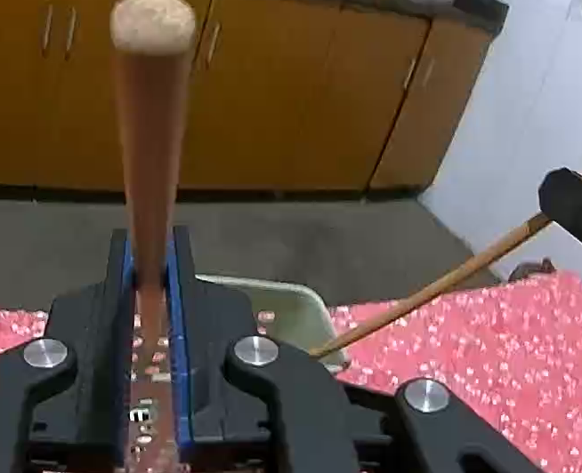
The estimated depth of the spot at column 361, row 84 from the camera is 171.3cm.
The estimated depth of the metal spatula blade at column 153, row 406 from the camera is 25.5cm.
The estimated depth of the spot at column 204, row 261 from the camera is 152.2cm.
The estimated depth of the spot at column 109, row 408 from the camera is 7.0cm.
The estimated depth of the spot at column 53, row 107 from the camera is 126.6cm.
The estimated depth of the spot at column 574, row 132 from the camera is 168.6cm.
